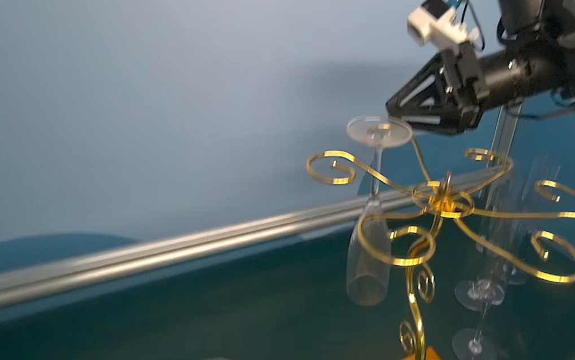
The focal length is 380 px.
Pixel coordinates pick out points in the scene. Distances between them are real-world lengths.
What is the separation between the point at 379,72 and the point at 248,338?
1.516ft

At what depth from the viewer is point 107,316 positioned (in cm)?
63.2

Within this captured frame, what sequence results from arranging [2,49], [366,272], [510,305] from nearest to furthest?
1. [366,272]
2. [2,49]
3. [510,305]

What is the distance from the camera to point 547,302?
2.019ft

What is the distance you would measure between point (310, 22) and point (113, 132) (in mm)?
313

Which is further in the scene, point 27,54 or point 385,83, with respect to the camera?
point 385,83

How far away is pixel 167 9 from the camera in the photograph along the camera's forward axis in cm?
53.0

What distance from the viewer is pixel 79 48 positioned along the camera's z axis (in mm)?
523

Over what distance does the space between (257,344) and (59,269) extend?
28.9 centimetres

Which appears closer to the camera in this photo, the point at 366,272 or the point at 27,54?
the point at 366,272

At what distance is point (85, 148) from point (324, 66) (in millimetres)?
353

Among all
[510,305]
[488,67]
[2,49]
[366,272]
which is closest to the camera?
[488,67]

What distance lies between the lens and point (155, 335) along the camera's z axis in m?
0.599

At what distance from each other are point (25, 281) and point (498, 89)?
24.99 inches

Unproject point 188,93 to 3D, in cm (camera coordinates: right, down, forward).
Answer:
(-13.3, -11.6, 59.2)

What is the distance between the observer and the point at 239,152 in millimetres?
666

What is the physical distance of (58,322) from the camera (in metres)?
0.626

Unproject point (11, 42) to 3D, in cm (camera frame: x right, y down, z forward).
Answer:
(-29.3, -14.6, 50.1)

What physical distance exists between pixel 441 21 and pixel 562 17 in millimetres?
121

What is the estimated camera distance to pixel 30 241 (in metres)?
0.622

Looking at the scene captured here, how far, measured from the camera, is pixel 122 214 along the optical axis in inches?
25.57

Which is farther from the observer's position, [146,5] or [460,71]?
[146,5]

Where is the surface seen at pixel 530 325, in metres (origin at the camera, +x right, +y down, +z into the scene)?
(0.410, 0.232, 0.579)
